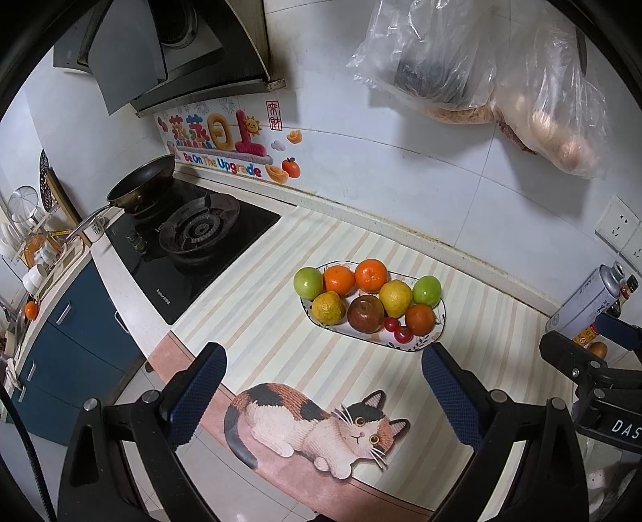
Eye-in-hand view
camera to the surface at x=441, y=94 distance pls The depth is 21.4 cm.
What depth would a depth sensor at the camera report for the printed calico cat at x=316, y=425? Somewhere near 33.7 cm.
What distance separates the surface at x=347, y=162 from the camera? It's 49.5 cm away.
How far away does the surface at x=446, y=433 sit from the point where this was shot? Depth: 30.3 cm.
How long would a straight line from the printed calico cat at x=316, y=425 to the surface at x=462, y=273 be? About 43.5 cm apart.
